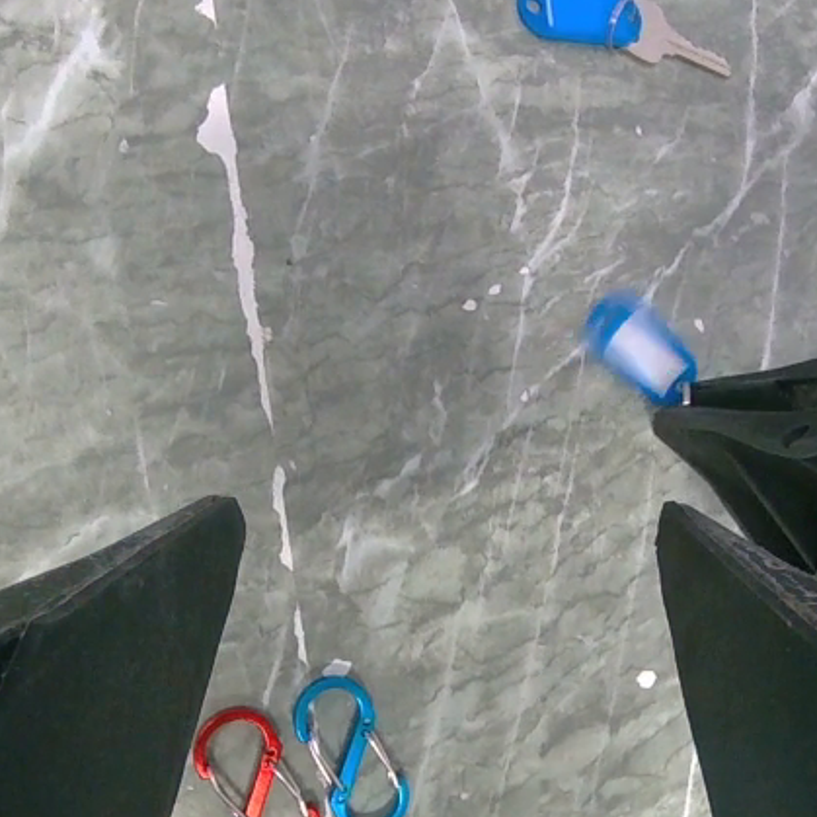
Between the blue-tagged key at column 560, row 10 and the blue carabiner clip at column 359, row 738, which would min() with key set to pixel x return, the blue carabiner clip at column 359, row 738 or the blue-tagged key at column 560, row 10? the blue carabiner clip
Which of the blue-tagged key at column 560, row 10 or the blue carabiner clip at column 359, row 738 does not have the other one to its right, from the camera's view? the blue-tagged key
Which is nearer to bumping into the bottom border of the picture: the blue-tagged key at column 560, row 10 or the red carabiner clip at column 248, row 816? the red carabiner clip
